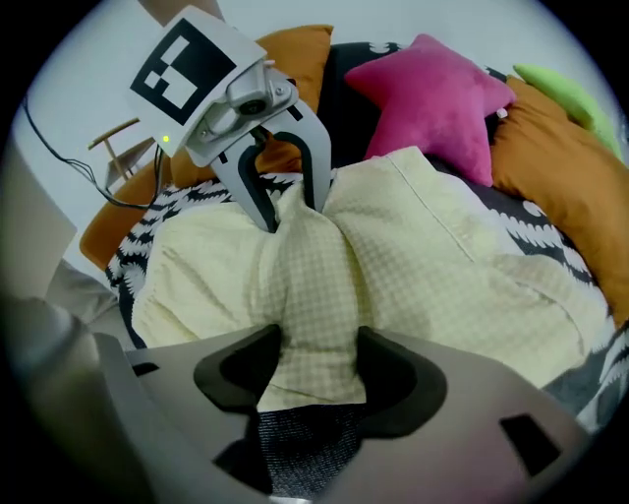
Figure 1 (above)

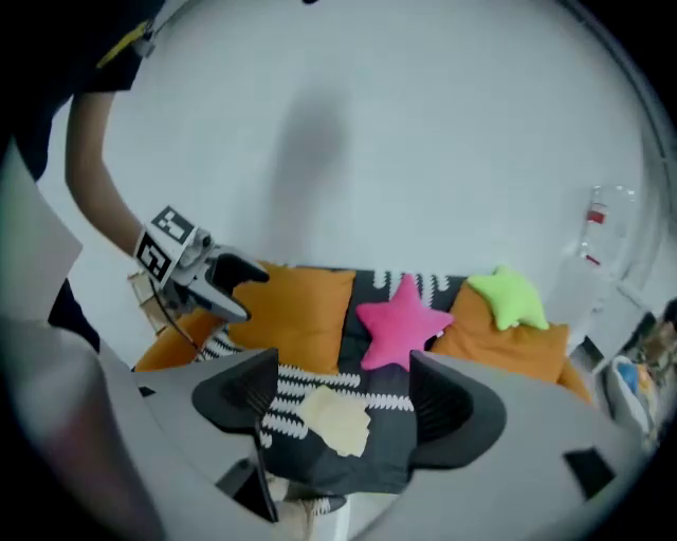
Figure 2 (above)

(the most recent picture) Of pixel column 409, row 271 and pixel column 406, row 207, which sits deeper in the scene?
Pixel column 409, row 271.
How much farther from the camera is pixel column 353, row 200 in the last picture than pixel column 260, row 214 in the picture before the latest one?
16.4 inches.
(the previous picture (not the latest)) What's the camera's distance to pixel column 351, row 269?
4.1 inches.
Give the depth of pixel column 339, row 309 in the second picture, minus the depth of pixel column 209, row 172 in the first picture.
10.9 inches.
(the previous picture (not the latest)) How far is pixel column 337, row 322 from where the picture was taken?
3.6 inches.
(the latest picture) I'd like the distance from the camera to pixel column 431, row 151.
16.6 inches.
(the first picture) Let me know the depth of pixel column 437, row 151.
7.0 inches.
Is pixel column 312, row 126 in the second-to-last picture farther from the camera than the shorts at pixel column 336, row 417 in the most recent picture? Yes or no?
No.
